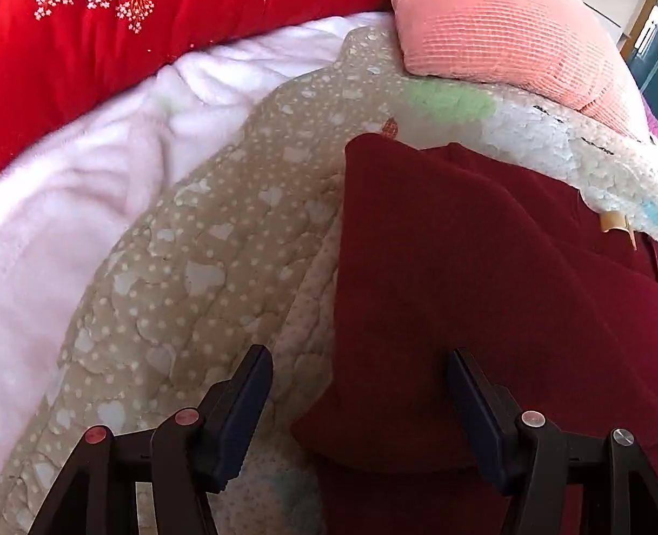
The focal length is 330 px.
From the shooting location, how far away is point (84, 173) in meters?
0.168

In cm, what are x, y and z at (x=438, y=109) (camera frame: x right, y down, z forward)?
(8.3, -12.4, 22.9)

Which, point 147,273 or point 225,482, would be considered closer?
point 225,482

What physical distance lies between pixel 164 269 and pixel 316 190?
8.4 cm

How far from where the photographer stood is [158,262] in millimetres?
129

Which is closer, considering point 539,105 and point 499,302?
point 499,302

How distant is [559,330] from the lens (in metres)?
0.112

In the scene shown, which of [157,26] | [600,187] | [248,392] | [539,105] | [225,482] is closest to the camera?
[225,482]

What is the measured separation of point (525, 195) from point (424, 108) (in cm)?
10.8

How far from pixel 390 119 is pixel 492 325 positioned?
0.163 metres

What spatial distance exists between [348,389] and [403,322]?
3.0cm

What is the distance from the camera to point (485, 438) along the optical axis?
70 millimetres

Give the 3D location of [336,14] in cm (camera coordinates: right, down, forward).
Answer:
(0.1, -32.9, 34.3)

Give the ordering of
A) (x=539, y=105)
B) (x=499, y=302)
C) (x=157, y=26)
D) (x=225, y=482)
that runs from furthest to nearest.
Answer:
1. (x=539, y=105)
2. (x=157, y=26)
3. (x=499, y=302)
4. (x=225, y=482)

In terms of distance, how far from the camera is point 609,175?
0.223m

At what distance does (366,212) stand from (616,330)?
147 millimetres

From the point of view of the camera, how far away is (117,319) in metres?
0.112

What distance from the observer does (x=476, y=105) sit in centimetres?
23.9

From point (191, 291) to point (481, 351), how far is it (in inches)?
4.48

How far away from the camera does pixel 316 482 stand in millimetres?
97

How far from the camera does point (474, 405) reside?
0.080m

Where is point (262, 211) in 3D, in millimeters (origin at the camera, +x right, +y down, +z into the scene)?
(-32, -26, 154)

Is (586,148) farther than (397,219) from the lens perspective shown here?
Yes
